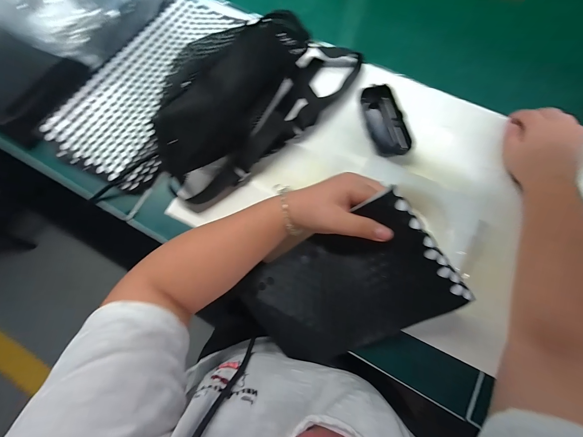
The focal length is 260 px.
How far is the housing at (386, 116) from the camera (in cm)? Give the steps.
Opposite edges: (371, 85), (397, 156)
True size ≈ 10.6 cm
Size in pixels = √((397 - 371)² + (156 - 85)²) = 76 px
Depth = focal length × true size / size in pixels = 260 × 10.6 / 76 = 36.3 cm
